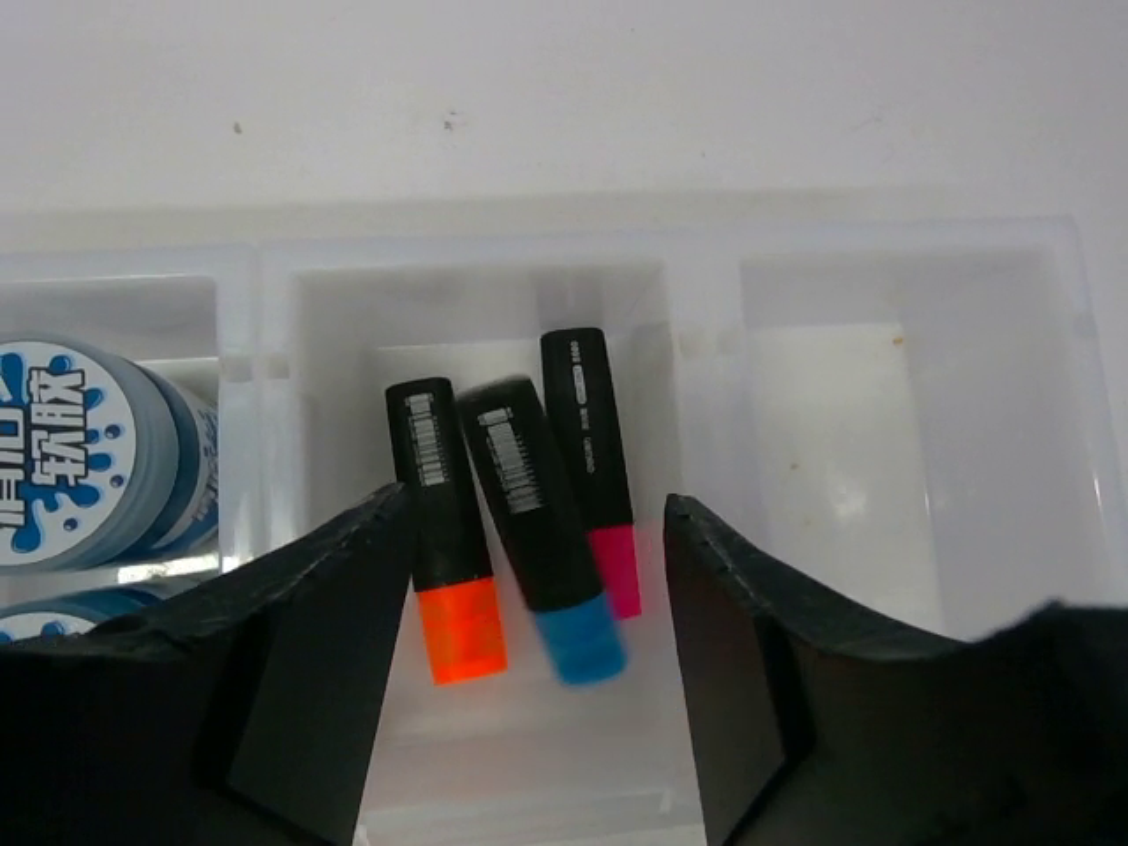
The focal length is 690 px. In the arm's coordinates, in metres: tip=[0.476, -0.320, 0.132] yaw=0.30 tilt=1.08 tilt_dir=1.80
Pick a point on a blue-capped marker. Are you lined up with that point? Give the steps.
Blue-capped marker: at (538, 547)
Going straight down, the gripper lands at: (515, 524)
Error right in the picture ≈ 0.007 m
Error up in the picture ≈ -0.006 m
Picture right, in the arm's axes = (cos(yaw), sin(yaw)) = (cos(0.30), sin(0.30)) = (0.955, 0.296)
Picture up, in the arm's axes = (-sin(yaw), cos(yaw)) = (-0.296, 0.955)
Move = error right × picture right + error up × picture up = 0.007 × (0.955, 0.296) + (-0.006) × (-0.296, 0.955) = (0.008, -0.004) m
Goal = tip + move = (0.476, -0.320) + (0.008, -0.004) = (0.484, -0.324) m
Length of the move = √(0.008² + (-0.004)²) = 0.009 m
Lined up (within 0.02 m)? 0.009 < 0.02, so yes
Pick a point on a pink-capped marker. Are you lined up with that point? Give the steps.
Pink-capped marker: at (587, 469)
Going straight down, the gripper lands at: (515, 524)
Error right in the picture ≈ 0.026 m
Error up in the picture ≈ 0.020 m
Picture right, in the arm's axes = (cos(yaw), sin(yaw)) = (cos(0.30), sin(0.30)) = (0.955, 0.296)
Picture up, in the arm's axes = (-sin(yaw), cos(yaw)) = (-0.296, 0.955)
Move = error right × picture right + error up × picture up = 0.026 × (0.955, 0.296) + 0.020 × (-0.296, 0.955) = (0.019, 0.027) m
Goal = tip + move = (0.476, -0.320) + (0.019, 0.027) = (0.495, -0.293) m
Length of the move = √(0.019² + 0.027²) = 0.033 m
Lined up (within 0.02 m)? 0.033 ≥ 0.02, so no
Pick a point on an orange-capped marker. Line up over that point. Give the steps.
Orange-capped marker: at (445, 564)
Going straight down, the gripper lands at: (515, 524)
Error right in the picture ≈ -0.022 m
Error up in the picture ≈ -0.013 m
Picture right, in the arm's axes = (cos(yaw), sin(yaw)) = (cos(0.30), sin(0.30)) = (0.955, 0.296)
Picture up, in the arm's axes = (-sin(yaw), cos(yaw)) = (-0.296, 0.955)
Move = error right × picture right + error up × picture up = -0.022 × (0.955, 0.296) + (-0.013) × (-0.296, 0.955) = (-0.017, -0.019) m
Goal = tip + move = (0.476, -0.320) + (-0.017, -0.019) = (0.459, -0.339) m
Length of the move = √((-0.017)² + (-0.019)²) = 0.025 m
Lined up before the move (within 0.02 m)? 0.025 ≥ 0.02, so no
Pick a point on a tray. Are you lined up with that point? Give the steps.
Tray: at (917, 249)
Going straight down, the gripper lands at: (515, 524)
Error right in the picture ≈ 0.115 m
Error up in the picture ≈ 0.081 m
Picture right, in the arm's axes = (cos(yaw), sin(yaw)) = (cos(0.30), sin(0.30)) = (0.955, 0.296)
Picture up, in the arm's axes = (-sin(yaw), cos(yaw)) = (-0.296, 0.955)
Move = error right × picture right + error up × picture up = 0.115 × (0.955, 0.296) + 0.081 × (-0.296, 0.955) = (0.086, 0.111) m
Goal = tip + move = (0.476, -0.320) + (0.086, 0.111) = (0.562, -0.209) m
Length of the move = √(0.086² + 0.111²) = 0.140 m
Lined up (within 0.02 m)? 0.140 ≥ 0.02, so no
